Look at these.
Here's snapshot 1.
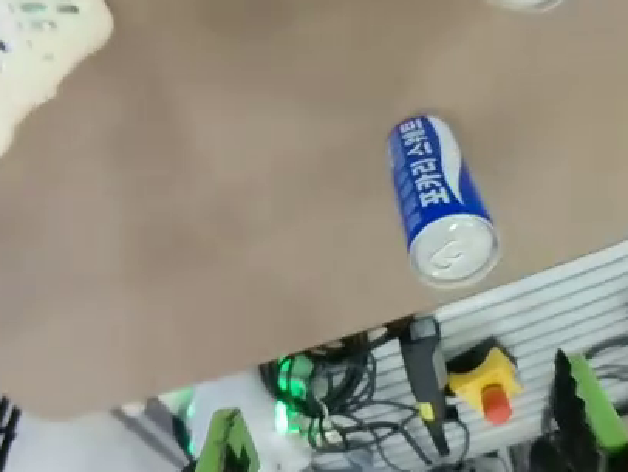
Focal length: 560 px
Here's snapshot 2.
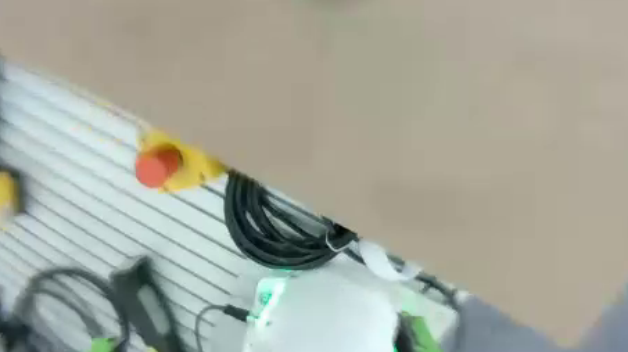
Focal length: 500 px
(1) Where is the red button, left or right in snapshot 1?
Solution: Right
